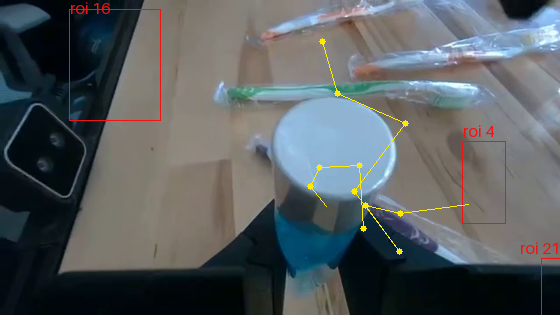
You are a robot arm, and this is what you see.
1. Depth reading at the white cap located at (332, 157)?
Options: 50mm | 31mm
50mm
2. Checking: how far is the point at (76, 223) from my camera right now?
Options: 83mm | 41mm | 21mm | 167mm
167mm
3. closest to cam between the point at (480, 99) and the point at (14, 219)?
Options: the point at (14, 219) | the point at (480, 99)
the point at (14, 219)
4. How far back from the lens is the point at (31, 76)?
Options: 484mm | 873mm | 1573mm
873mm
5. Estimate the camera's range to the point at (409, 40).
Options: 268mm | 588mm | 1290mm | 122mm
268mm
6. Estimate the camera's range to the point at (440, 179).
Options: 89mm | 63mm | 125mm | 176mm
176mm
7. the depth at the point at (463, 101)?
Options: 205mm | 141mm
205mm
